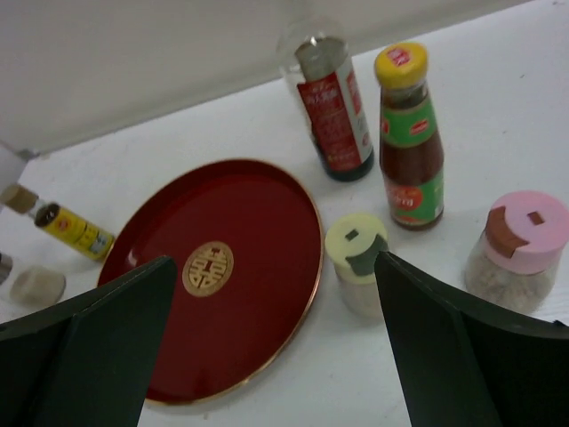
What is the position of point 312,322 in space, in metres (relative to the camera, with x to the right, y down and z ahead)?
(0.026, 0.105, 0.346)

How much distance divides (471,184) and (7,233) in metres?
0.758

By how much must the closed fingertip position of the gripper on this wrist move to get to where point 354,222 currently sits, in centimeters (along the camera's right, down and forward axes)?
(5.7, -1.5, 11.6)

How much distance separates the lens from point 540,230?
0.214 m

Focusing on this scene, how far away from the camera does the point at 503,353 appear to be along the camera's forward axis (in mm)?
61

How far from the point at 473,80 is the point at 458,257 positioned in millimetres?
245

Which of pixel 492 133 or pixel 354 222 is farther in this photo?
pixel 492 133

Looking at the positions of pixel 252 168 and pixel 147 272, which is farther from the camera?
pixel 252 168

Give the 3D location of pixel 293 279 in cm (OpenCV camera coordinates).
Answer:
(0.8, 6.7, 37.3)

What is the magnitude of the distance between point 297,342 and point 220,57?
0.483 meters

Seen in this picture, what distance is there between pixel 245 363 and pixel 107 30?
0.546 m

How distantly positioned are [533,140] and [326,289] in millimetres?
269

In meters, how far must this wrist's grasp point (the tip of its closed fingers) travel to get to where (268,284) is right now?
0.239

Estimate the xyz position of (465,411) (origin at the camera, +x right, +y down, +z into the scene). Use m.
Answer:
(0.039, 0.042, 0.075)

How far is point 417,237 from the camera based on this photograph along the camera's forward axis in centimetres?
35.4

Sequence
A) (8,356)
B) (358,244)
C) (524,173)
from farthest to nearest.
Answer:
(524,173) > (358,244) > (8,356)

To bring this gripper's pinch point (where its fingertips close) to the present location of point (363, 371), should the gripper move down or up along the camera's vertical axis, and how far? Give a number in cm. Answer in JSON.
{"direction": "down", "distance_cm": 11.7}

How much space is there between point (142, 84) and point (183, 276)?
0.404 m

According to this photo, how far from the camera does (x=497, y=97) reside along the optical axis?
40.9 cm

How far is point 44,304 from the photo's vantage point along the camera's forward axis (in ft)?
1.570

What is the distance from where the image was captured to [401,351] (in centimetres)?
11.6

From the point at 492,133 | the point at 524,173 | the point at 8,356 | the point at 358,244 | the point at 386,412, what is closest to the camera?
the point at 8,356

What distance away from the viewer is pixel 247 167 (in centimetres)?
47.2

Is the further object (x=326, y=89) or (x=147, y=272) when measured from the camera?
(x=326, y=89)

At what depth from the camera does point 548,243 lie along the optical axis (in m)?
0.212

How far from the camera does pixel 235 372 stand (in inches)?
13.47

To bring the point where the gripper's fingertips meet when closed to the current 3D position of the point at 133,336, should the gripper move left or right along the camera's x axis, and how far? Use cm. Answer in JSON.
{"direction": "left", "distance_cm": 4.2}
